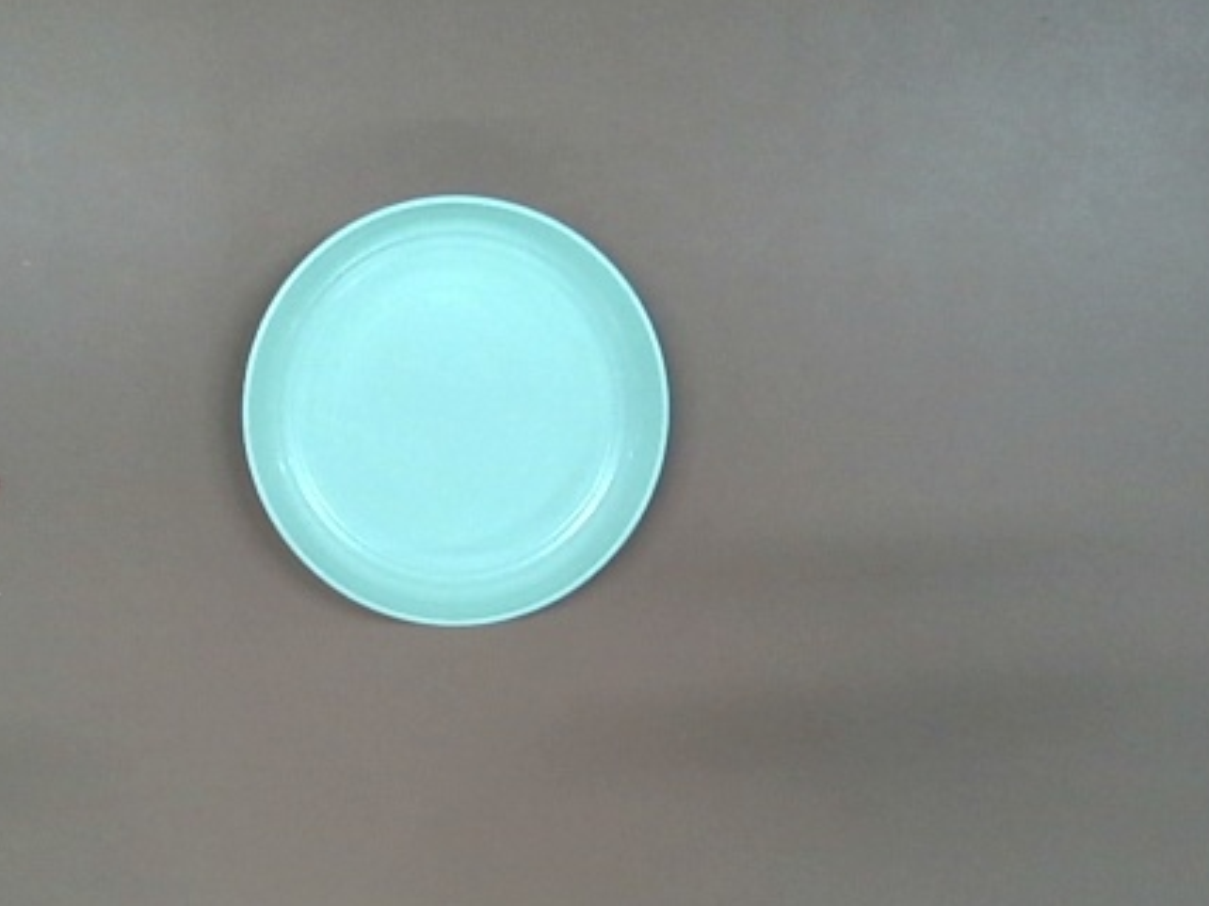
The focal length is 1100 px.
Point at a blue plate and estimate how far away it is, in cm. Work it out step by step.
Position in the image: (453, 388)
Edge pixels: (456, 198), (456, 625)
Size in the image = 625 - 198 = 427 px
Physical size ~ 19.8 cm
Depth = focal length * physical size / size in the image = 1100 * 19.8 / 427 = 51.0 cm
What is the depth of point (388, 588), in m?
0.539
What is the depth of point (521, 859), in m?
0.597
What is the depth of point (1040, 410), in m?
0.538
